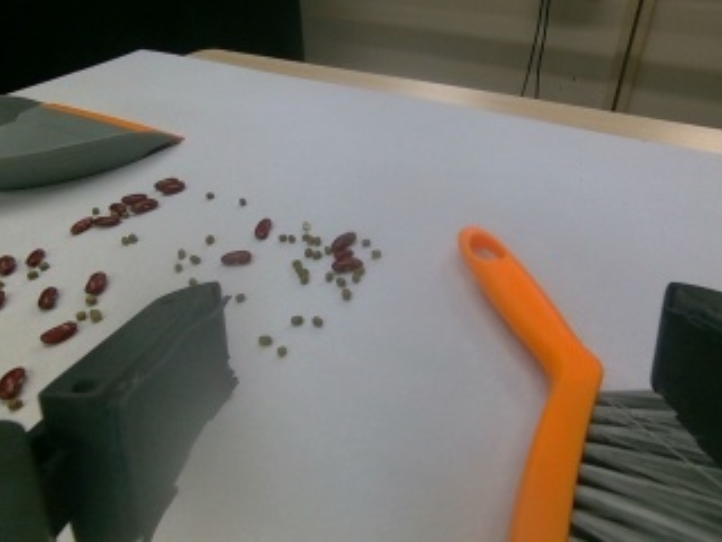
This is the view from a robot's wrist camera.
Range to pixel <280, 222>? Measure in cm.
30.5 centimetres or so.
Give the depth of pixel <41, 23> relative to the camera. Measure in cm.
About 106.5 centimetres from the camera.
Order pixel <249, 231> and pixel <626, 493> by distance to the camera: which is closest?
That would be pixel <626, 493>.
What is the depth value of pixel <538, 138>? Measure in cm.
Close to 37.0 centimetres.
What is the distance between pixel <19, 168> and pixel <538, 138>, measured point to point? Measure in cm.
36.7 centimetres or so.
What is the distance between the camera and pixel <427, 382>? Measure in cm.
Estimated at 20.2 centimetres.
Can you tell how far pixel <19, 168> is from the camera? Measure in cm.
Estimated at 34.0 centimetres.
